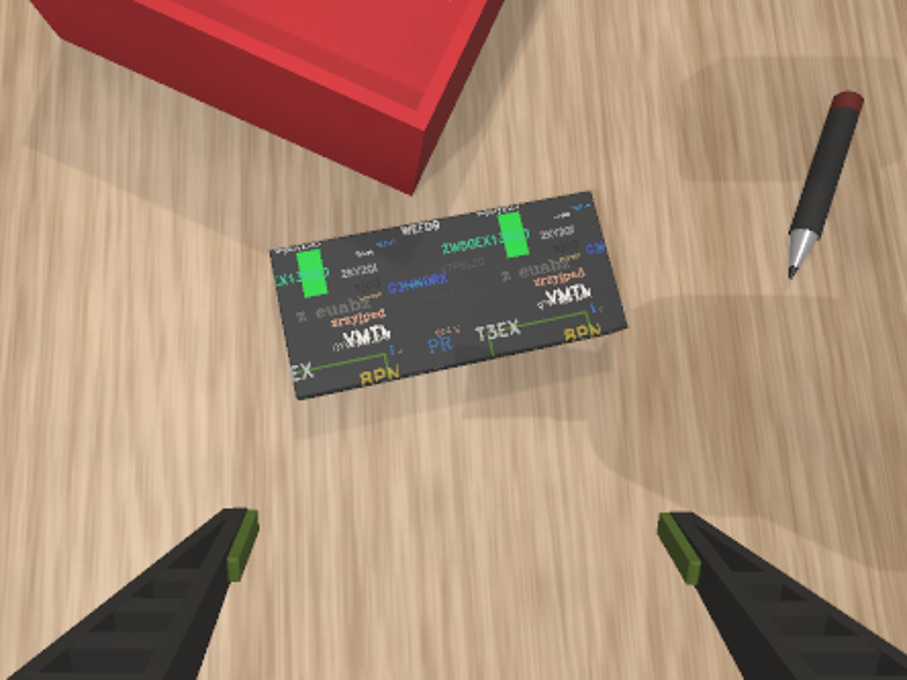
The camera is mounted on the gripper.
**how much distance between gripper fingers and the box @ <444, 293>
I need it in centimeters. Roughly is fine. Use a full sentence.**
The straight-line distance between the gripper tips and the box @ <444, 293> is 16 centimeters.

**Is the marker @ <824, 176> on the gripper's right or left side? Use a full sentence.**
Relative to my fingers, the marker @ <824, 176> is on my right.

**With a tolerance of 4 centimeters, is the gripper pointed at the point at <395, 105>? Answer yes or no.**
no

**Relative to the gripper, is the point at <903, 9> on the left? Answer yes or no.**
no

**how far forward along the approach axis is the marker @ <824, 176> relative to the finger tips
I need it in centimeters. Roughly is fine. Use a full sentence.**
The gripper's remaining advance to be level with the marker @ <824, 176> is 21 centimeters.

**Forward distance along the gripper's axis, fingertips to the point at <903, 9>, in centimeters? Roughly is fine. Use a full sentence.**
Only counting the approach direction, the point at <903, 9> is forward of the fingertip plane by 27 centimeters.

